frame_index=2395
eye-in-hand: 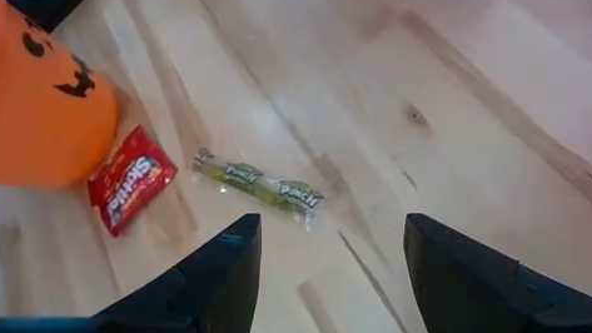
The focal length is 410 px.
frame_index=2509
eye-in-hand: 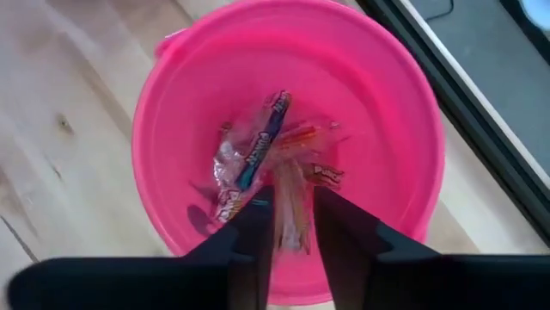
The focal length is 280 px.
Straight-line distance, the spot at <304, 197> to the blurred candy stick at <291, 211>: 1.8 cm.
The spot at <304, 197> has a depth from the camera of 22.1 cm.
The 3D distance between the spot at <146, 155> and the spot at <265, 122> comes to 10.5 cm.
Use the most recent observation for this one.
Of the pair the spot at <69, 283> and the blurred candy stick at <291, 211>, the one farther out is the blurred candy stick at <291, 211>.
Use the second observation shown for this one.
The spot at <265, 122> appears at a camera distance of 21.6 cm.
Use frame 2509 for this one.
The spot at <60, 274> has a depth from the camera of 3.3 cm.
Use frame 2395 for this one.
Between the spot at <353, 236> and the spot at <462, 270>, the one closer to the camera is the spot at <462, 270>.
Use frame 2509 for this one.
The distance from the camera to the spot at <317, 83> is 19.8 cm.
